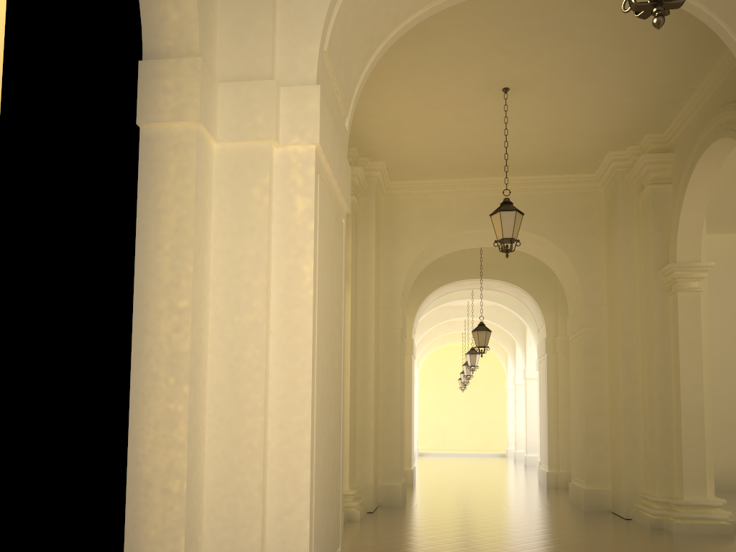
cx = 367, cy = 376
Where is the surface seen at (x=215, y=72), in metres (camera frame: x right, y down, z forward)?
(-1.07, -2.14, 4.45)

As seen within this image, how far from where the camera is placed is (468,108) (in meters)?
9.91

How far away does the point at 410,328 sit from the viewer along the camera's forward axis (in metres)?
17.3

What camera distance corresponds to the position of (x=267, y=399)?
4278 millimetres

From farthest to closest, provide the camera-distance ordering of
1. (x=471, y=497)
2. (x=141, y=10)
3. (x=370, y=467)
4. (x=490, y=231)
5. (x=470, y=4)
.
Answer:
(x=471, y=497)
(x=490, y=231)
(x=370, y=467)
(x=470, y=4)
(x=141, y=10)

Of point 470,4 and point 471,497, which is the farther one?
point 471,497

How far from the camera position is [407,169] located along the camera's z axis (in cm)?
1230

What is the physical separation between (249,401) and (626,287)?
30.1ft

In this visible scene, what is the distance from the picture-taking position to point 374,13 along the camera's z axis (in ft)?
17.3

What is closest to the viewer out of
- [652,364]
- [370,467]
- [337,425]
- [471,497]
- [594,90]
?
[337,425]

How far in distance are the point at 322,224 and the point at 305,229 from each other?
0.32 metres

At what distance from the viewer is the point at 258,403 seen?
422 cm

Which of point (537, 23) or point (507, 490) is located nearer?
point (537, 23)

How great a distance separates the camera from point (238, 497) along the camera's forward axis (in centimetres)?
419

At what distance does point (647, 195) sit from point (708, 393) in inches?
139

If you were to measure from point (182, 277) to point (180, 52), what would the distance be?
152cm

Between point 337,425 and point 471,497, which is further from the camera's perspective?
point 471,497

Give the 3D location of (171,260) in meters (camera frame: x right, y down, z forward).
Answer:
(-1.27, -0.75, 4.06)

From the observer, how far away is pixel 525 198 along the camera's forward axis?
41.8ft

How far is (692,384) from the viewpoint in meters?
10.1

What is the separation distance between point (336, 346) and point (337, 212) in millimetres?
1139

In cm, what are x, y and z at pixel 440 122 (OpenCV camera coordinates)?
(119, -418, 1037)

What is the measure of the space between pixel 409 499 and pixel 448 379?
25.9 m
